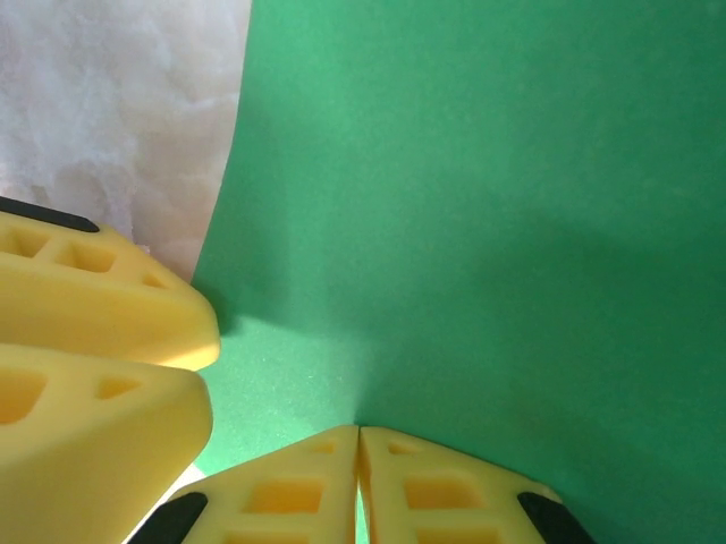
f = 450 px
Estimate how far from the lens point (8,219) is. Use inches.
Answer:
3 in.
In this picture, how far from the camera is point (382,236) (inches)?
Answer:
3 in.
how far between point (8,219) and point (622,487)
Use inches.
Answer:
5 in.
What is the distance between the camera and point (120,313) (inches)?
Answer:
3 in.
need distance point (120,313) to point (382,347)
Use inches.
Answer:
2 in.
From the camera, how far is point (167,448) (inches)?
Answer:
3 in.
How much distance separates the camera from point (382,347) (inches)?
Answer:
3 in.
